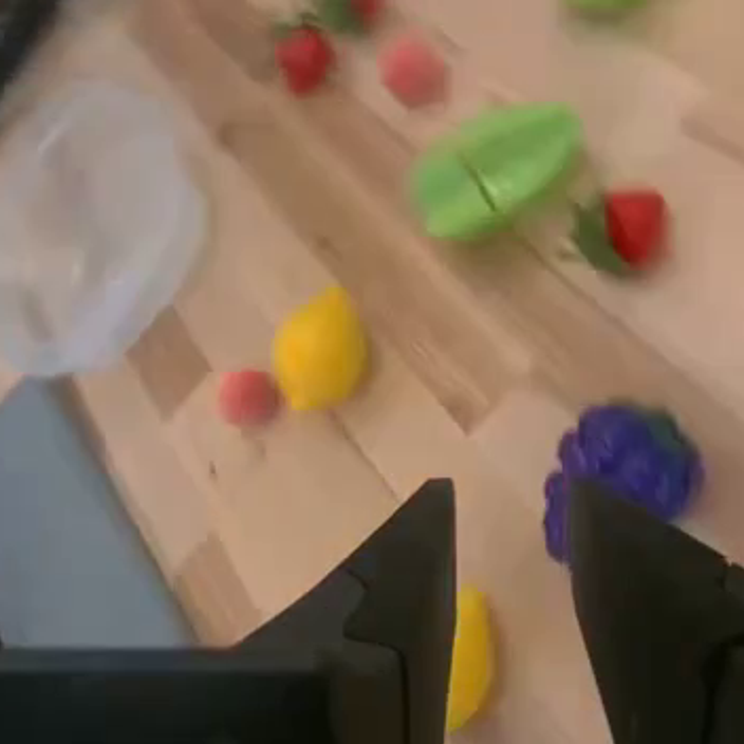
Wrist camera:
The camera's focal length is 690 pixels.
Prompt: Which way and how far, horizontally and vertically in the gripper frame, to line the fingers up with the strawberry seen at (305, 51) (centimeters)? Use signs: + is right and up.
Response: -8.9, 9.4

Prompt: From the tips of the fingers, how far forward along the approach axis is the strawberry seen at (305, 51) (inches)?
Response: 12.6

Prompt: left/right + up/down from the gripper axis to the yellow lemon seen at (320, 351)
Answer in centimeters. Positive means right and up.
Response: -6.8, -3.9

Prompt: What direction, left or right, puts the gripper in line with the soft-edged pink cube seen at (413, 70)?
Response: left

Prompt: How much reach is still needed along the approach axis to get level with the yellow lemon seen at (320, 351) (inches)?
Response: 7.7

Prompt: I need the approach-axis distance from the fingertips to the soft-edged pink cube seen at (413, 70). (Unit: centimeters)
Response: 27.7

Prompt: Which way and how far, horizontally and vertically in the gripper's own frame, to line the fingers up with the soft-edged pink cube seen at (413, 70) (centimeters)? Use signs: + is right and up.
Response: -2.8, 8.1

